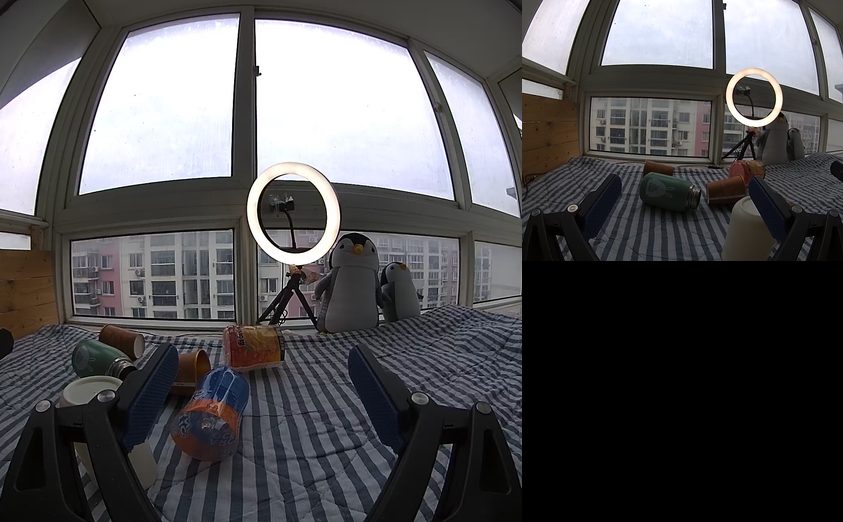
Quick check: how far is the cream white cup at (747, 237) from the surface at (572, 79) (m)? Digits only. 0.868
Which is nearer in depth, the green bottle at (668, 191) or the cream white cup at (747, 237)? cream white cup
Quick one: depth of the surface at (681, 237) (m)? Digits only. 0.214
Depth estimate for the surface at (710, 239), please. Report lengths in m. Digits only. 0.209
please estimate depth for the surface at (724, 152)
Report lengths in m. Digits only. 0.774
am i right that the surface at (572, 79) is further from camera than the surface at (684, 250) yep
